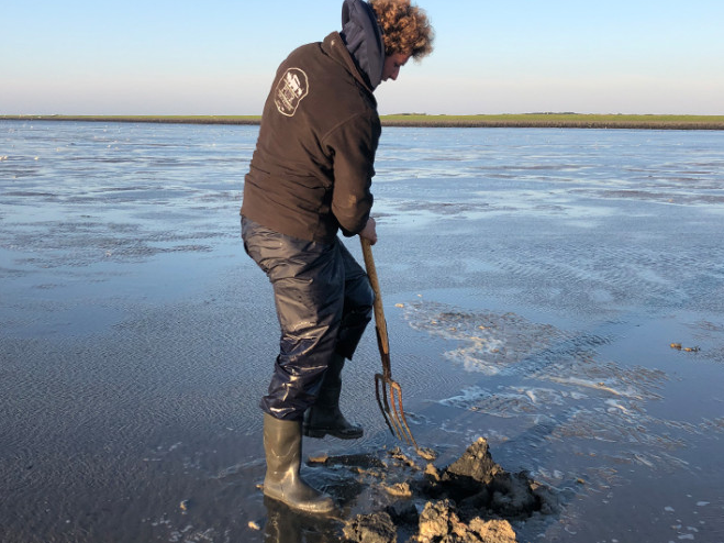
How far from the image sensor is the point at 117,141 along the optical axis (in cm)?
4603

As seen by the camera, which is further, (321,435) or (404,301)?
(404,301)

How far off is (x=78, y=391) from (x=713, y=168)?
2400cm

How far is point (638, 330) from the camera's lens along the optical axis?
19.1 feet

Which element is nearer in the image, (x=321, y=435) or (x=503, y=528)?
(x=503, y=528)

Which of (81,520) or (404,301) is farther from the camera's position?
(404,301)

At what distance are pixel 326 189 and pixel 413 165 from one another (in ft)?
75.3

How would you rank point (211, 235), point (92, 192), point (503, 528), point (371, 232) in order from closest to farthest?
point (503, 528) → point (371, 232) → point (211, 235) → point (92, 192)

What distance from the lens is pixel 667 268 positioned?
8.20 metres

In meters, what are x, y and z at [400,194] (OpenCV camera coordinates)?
(0.79, -1.60, 15.86)

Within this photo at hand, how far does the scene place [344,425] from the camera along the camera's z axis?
12.3 ft

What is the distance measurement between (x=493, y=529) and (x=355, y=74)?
5.85ft

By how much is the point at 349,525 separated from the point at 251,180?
1.46 meters

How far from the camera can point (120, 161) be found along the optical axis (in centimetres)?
2595

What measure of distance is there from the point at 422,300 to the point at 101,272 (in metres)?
3.11

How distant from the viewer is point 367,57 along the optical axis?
2.92m

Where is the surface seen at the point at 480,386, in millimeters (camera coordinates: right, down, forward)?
(696, 675, 4515)

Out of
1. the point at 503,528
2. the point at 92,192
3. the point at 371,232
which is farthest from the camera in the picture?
the point at 92,192

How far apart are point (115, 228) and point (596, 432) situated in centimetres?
780

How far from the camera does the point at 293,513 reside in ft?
10.00

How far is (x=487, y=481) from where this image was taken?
3.24 m

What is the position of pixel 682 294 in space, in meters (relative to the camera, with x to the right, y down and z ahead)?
(2.91, 0.20, 7.04)

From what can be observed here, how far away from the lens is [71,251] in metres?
8.33
